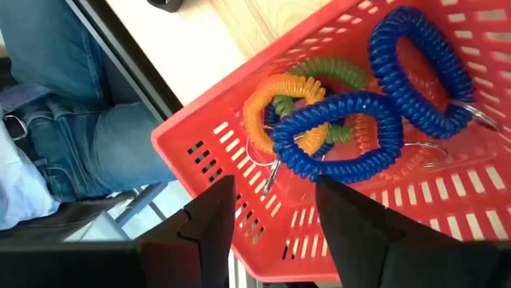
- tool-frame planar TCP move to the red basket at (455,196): Right by 3.4in; down by 0.5in.
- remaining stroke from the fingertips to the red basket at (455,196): 0.5in.
